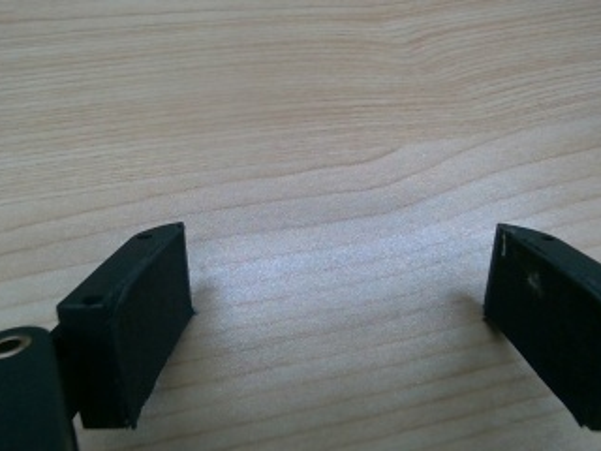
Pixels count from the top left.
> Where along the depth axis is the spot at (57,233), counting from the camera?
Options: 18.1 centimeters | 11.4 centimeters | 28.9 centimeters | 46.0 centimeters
11.4 centimeters
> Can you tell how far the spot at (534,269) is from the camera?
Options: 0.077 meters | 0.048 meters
0.077 meters
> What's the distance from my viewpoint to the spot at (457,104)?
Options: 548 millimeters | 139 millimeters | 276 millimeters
139 millimeters
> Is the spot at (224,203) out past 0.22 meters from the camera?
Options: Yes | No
No
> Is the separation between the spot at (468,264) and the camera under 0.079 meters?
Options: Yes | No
No
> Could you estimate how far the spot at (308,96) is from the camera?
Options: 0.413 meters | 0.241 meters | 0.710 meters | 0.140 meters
0.140 meters
